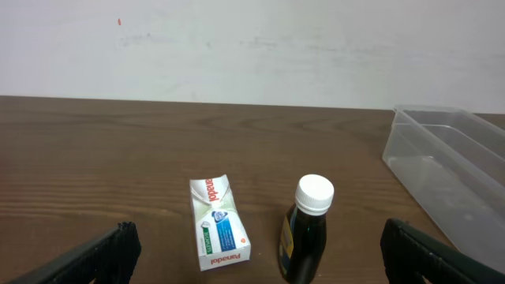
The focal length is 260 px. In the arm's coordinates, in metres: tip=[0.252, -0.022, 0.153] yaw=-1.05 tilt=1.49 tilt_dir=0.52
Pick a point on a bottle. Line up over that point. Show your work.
Bottle: at (302, 243)
Going straight down, the gripper lands: below the picture
Gap right in the picture: about 0.053 m
Gap up in the picture: about 0.080 m
Picture right, in the arm's axes = (cos(yaw), sin(yaw)) = (cos(-1.05), sin(-1.05)) = (0.498, -0.867)
Picture up, in the arm's axes = (-sin(yaw), cos(yaw)) = (0.867, 0.498)
Move = gap right * picture right + gap up * picture up = 0.053 * (0.498, -0.867) + 0.080 * (0.867, 0.498) = (0.096, -0.006) m
Goal = tip + move = (0.252, -0.022) + (0.096, -0.006) = (0.348, -0.028) m
Distance to move = sqrt(0.096^2 + (-0.006)^2) = 0.096 m
Lined up already (within 0.02 m)? 0.096 >= 0.02, so no
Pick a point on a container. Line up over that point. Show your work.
Container: at (444, 155)
Going straight down, the gripper lands: below the picture
Gap right in the picture: about 0.242 m
Gap up in the picture: about 0.197 m
Picture right, in the arm's axes = (cos(yaw), sin(yaw)) = (cos(-1.05), sin(-1.05)) = (0.498, -0.867)
Picture up, in the arm's axes = (-sin(yaw), cos(yaw)) = (0.867, 0.498)
Move = gap right * picture right + gap up * picture up = 0.242 * (0.498, -0.867) + 0.197 * (0.867, 0.498) = (0.291, -0.112) m
Goal = tip + move = (0.252, -0.022) + (0.291, -0.112) = (0.543, -0.134) m
Distance to move = sqrt(0.291^2 + (-0.112)^2) = 0.312 m
Lined up already (within 0.02 m)? 0.312 >= 0.02, so no
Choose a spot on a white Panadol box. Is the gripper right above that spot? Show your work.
White Panadol box: at (223, 244)
Going straight down, the gripper lands: below the picture
Gap right in the picture: about -0.016 m
Gap up in the picture: about 0.097 m
Picture right, in the arm's axes = (cos(yaw), sin(yaw)) = (cos(-1.05), sin(-1.05)) = (0.498, -0.867)
Picture up, in the arm's axes = (-sin(yaw), cos(yaw)) = (0.867, 0.498)
Move = gap right * picture right + gap up * picture up = -0.016 * (0.498, -0.867) + 0.097 * (0.867, 0.498) = (0.076, 0.062) m
Goal = tip + move = (0.252, -0.022) + (0.076, 0.062) = (0.328, 0.040) m
Distance to move = sqrt(0.076^2 + 0.062^2) = 0.098 m
Lined up (within 0.02 m)? 0.098 >= 0.02, so no
